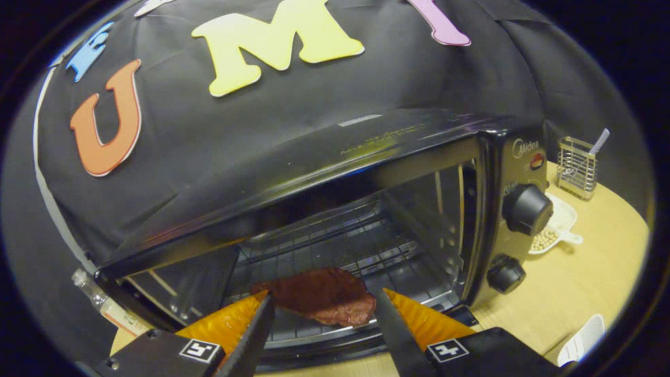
> I need to know which is nearer the camera, the point at 374,256 or the black toaster oven at 363,164.
[1] the black toaster oven at 363,164 [2] the point at 374,256
1
> I need to know which is nearer the camera, the point at 368,268 or the point at 242,362.
[1] the point at 368,268 [2] the point at 242,362
2
> I need to know which is nearer the camera, the point at 192,95 or the smaller black knob at 504,274.
[1] the point at 192,95 [2] the smaller black knob at 504,274
2
> I need to know which is nearer the camera, the point at 163,192 or the point at 330,334.
[1] the point at 330,334 [2] the point at 163,192
1
